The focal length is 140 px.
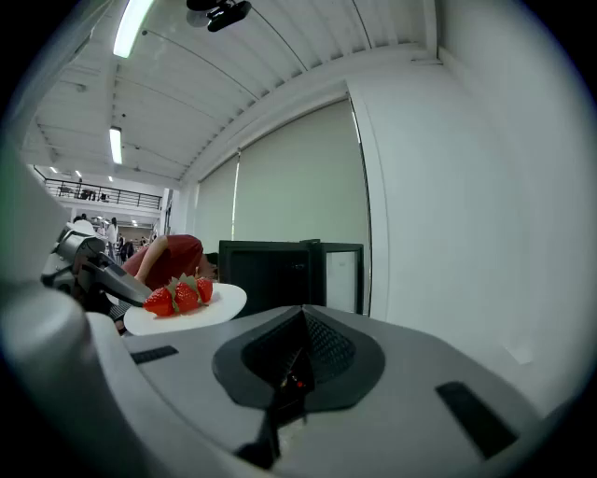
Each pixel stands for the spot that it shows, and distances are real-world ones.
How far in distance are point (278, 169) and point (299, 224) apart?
2.388ft

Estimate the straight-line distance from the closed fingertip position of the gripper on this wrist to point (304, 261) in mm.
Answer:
480

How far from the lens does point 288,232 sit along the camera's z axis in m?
1.378

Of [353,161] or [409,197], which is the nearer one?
[409,197]

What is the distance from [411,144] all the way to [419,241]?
623 mm

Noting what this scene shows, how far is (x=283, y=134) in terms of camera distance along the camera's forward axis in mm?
1514

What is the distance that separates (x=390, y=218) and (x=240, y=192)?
1866mm

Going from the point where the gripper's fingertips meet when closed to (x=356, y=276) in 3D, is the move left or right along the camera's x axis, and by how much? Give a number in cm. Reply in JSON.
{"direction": "right", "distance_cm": 33.5}

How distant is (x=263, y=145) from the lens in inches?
66.38

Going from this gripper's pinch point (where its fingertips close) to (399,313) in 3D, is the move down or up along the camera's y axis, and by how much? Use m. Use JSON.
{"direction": "down", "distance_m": 0.385}

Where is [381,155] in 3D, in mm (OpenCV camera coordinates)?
(537, -552, 779)

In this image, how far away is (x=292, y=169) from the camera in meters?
1.398

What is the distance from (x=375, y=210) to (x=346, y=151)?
0.666 meters

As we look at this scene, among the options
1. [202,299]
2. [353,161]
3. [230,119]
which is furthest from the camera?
[230,119]

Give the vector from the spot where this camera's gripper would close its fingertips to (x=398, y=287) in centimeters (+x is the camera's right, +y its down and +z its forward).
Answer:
(57.2, 22.6, 59.0)

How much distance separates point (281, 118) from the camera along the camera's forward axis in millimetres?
1435

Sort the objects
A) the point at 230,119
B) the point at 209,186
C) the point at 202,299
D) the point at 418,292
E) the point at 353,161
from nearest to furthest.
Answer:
the point at 202,299 < the point at 418,292 < the point at 353,161 < the point at 230,119 < the point at 209,186

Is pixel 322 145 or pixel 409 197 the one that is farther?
pixel 322 145

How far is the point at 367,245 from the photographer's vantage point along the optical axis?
3.244 ft

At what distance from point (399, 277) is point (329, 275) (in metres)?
0.442

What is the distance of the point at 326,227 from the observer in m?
1.168

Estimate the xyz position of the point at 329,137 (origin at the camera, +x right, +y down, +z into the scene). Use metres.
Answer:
(0.281, -0.984, 1.188)

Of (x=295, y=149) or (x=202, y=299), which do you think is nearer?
(x=202, y=299)

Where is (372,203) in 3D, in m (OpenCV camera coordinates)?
(0.448, -0.217, 0.812)

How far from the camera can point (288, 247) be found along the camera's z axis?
20.66 inches

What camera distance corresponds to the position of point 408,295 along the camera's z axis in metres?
0.661

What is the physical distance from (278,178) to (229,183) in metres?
1.064
